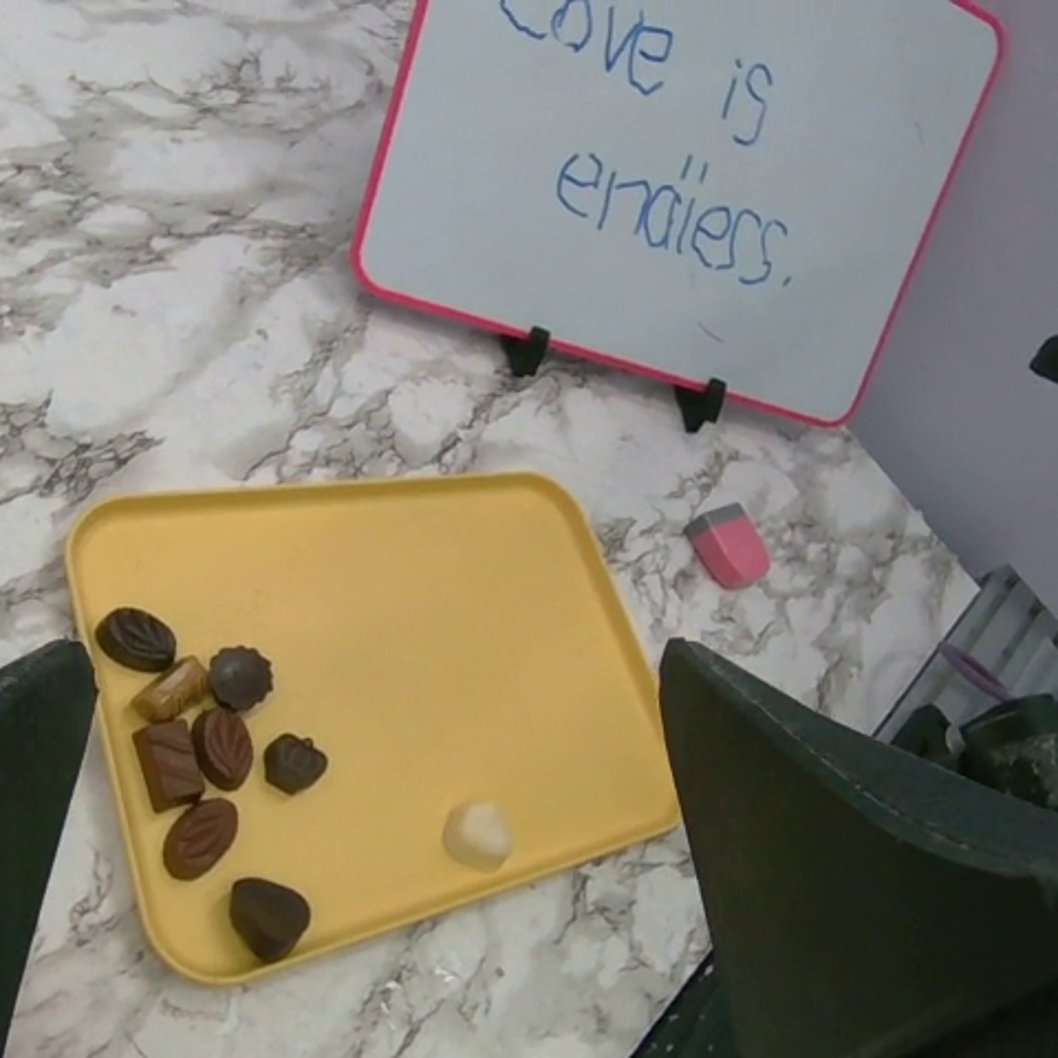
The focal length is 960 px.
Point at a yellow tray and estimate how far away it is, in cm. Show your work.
Location: (419, 589)
Edges: (327, 486), (424, 914)
Span in pixels = sqrt((424 - 327)^2 + (914 - 486)^2) = 439 px
Physical span: about 22.0 cm
Distance from the camera = focal length * physical span / span in pixels = 960 * 22.0 / 439 = 48.1 cm
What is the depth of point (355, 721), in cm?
45.9
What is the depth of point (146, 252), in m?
0.544
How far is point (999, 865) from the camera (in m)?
0.065
